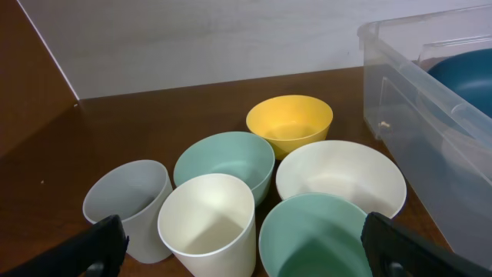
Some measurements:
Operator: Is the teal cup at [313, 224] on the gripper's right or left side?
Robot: right
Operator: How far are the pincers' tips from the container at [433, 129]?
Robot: 19.6 cm
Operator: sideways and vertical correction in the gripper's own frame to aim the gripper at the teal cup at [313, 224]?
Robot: right: 5.4 cm; down: 7.9 cm
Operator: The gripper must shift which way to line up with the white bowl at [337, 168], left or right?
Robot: right
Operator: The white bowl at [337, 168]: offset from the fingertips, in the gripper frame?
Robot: right: 10.7 cm; down: 8.8 cm; forward: 17.9 cm
